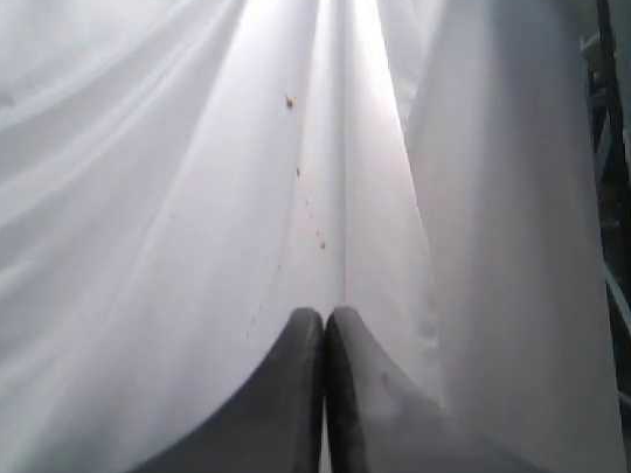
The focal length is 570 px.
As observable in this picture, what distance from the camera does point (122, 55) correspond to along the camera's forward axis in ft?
2.571

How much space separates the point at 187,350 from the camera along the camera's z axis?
0.874 m

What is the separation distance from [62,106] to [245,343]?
42.1 centimetres

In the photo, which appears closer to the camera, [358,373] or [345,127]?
[358,373]

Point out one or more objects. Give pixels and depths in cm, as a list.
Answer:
- white curtain (177, 201): 84.8 cm

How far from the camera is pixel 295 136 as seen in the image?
2.696 ft

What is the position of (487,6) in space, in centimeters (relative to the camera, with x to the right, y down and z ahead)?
(25.8, -34.5, 86.2)

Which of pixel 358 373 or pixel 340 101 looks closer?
pixel 358 373

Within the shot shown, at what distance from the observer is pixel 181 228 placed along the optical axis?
867 millimetres

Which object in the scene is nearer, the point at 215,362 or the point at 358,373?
the point at 358,373

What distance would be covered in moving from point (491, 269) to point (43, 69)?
0.696 metres

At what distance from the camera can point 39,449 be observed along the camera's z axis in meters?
0.884

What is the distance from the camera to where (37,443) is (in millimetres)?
880

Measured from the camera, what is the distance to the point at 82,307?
884 millimetres

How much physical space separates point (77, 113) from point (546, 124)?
2.304ft

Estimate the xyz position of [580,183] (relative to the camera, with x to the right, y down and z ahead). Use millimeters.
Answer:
(423, -84, 926)

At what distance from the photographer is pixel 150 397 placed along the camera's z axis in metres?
0.882

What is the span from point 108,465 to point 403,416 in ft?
3.058
